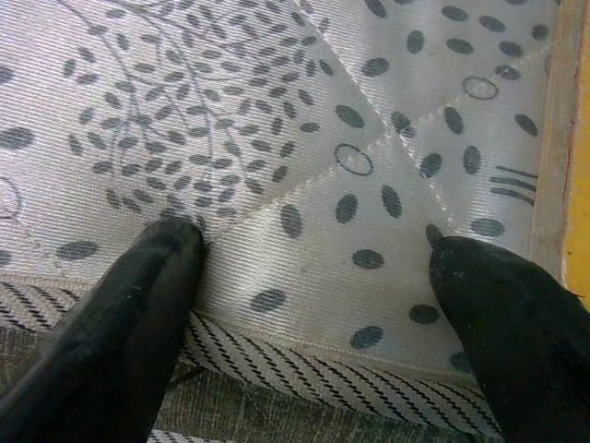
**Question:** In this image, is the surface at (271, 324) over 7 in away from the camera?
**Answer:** no

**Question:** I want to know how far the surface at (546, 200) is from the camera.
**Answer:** 4.4 in

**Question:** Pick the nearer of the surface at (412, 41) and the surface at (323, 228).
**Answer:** the surface at (323, 228)

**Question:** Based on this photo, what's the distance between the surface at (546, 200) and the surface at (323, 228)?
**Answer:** 2.7 in

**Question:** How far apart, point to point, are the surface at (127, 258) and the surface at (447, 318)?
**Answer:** 2.9 in

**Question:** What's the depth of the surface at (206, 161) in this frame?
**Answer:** 4.0 in

